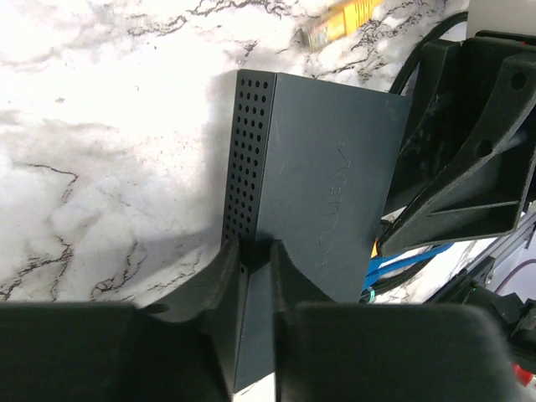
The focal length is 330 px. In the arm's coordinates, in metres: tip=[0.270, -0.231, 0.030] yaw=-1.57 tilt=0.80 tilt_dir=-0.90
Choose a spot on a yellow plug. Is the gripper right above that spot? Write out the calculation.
Yellow plug: pixel (347, 16)
Where the gripper would land: (256, 246)
Error right in the image ≈ 0.063 m
Error up in the image ≈ 0.097 m
Image right, in the arm's axes = (cos(yaw), sin(yaw)) = (cos(-1.57), sin(-1.57)) = (0.001, -1.000)
Image up, in the arm's axes = (-sin(yaw), cos(yaw)) = (1.000, 0.001)
Move = error right × image right + error up × image up = 0.063 × (0.001, -1.000) + 0.097 × (1.000, 0.001) = (0.097, -0.063) m
Goal = tip + move = (0.270, -0.231) + (0.097, -0.063) = (0.367, -0.294) m
Distance to move = √(0.097² + (-0.063)²) = 0.116 m
Lined up (within 0.02 m)? 0.116 ≥ 0.02, so no
